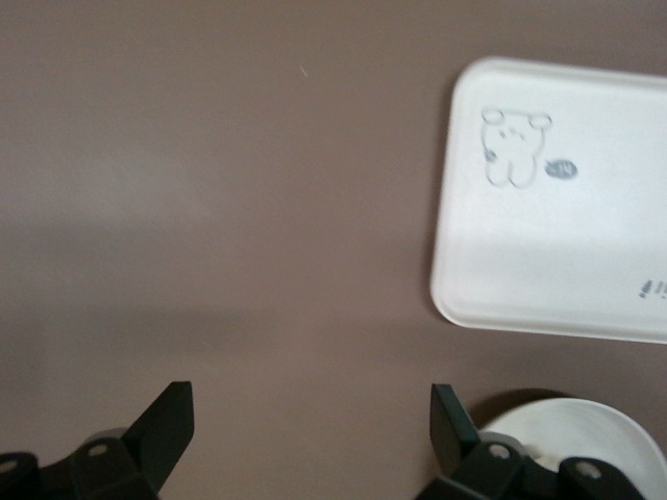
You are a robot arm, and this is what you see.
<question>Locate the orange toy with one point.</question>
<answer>Not in this picture.</answer>
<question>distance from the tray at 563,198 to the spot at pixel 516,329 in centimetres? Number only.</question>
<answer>12.0</answer>
